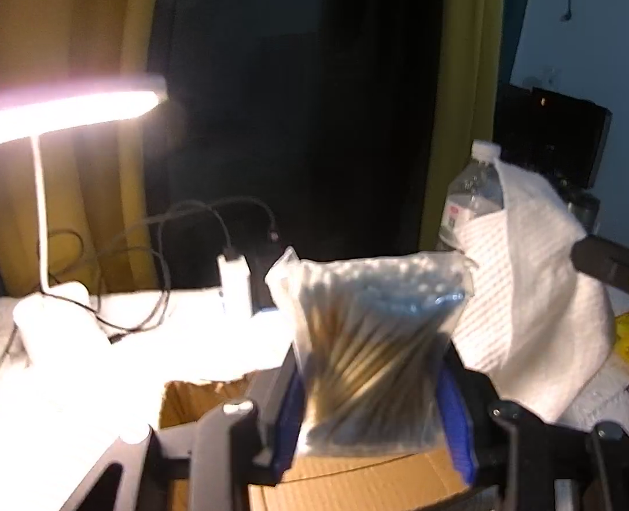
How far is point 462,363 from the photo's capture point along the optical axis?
0.09 m

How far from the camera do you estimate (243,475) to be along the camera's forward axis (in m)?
0.07

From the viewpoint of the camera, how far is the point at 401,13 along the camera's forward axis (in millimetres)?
755

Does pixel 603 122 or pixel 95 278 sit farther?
pixel 603 122

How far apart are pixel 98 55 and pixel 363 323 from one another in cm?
47.6

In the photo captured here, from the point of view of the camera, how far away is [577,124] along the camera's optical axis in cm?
132.2

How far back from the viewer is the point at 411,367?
0.10 meters

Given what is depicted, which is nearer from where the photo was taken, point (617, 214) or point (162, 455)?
point (162, 455)

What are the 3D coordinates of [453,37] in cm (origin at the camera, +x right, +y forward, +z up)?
(34.8, 76.3, 58.5)

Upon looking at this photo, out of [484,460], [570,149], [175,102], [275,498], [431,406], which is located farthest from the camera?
[570,149]

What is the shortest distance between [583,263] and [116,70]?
1.706ft

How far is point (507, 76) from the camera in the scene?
131.0 cm

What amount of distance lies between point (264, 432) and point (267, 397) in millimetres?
11

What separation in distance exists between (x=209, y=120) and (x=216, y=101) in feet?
0.14

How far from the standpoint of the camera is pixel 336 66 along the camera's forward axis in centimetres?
75.9

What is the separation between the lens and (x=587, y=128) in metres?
1.28

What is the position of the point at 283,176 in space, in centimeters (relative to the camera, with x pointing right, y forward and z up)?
(-7.6, 82.0, 18.4)

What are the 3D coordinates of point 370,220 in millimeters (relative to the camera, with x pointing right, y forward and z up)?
(163, 1025, 104)

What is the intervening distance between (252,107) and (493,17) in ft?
2.40

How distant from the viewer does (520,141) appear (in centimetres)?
152.1

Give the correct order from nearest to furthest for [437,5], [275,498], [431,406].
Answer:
[431,406] → [275,498] → [437,5]

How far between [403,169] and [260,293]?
2.473ft

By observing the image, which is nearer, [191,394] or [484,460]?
[484,460]
